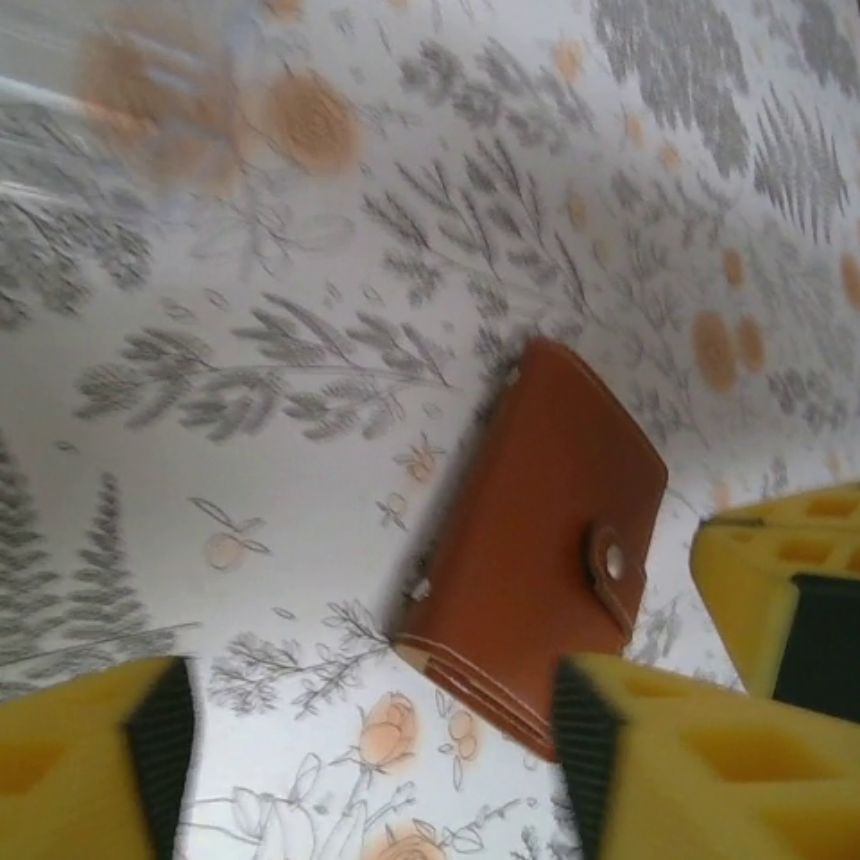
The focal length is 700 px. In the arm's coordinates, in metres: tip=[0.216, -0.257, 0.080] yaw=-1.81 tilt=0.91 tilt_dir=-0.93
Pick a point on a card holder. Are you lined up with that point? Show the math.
Card holder: pixel (541, 529)
Going straight down, the gripper lands at: (168, 649)
Gap right in the picture ≈ 0.103 m
Gap up in the picture ≈ 0.027 m
Picture right, in the arm's axes = (cos(yaw), sin(yaw)) = (cos(-1.81), sin(-1.81)) = (-0.237, -0.972)
Picture up, in the arm's axes = (-sin(yaw), cos(yaw)) = (0.972, -0.237)
Move = gap right × picture right + gap up × picture up = 0.103 × (-0.237, -0.972) + 0.027 × (0.972, -0.237) = (0.002, -0.107) m
New position = tip + move = (0.216, -0.257) + (0.002, -0.107) = (0.218, -0.364) m
Length of the move = √(0.002² + (-0.107)²) = 0.107 m
Lined up (within 0.02 m)? 0.107 ≥ 0.02, so no
